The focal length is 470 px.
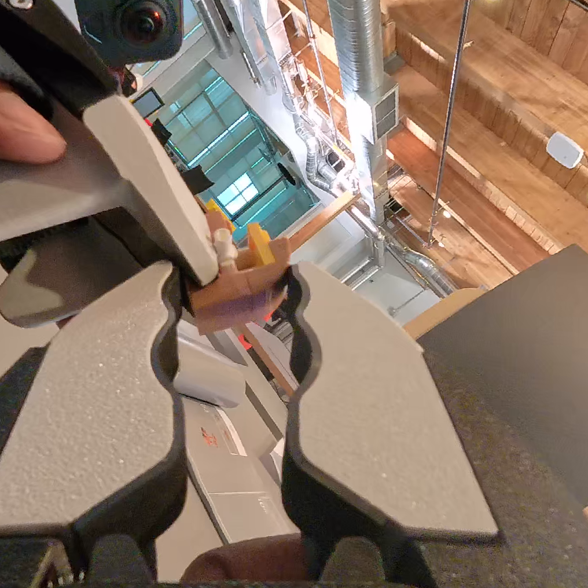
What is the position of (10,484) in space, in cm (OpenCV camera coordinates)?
(-4.1, 2.7, 6.2)

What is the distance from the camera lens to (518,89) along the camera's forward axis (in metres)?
3.72

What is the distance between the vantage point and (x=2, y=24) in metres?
0.12

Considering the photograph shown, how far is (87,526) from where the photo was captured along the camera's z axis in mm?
59

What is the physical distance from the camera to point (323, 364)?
9.2 centimetres

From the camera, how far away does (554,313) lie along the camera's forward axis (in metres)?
0.77

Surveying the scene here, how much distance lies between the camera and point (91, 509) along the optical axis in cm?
6.1

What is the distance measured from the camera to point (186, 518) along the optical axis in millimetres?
277

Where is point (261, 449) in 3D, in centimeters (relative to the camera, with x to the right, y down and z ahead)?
(-4.0, 16.9, 49.7)

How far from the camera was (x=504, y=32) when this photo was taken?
12.635 ft

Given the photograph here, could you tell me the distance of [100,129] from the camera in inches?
4.64

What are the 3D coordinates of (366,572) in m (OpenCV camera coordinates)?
(0.008, 0.034, 0.059)
